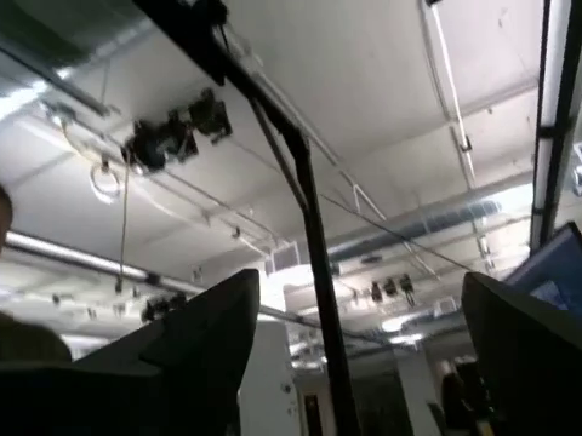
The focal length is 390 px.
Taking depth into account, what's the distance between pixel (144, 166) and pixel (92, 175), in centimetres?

roughly 29cm

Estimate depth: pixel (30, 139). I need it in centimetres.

Depth: 207cm.

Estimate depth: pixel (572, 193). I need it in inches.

The camera is 126in from pixel (572, 193).

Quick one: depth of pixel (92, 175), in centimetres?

237cm.

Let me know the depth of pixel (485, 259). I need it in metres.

I'd estimate 4.44m.

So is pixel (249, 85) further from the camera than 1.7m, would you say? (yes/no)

no

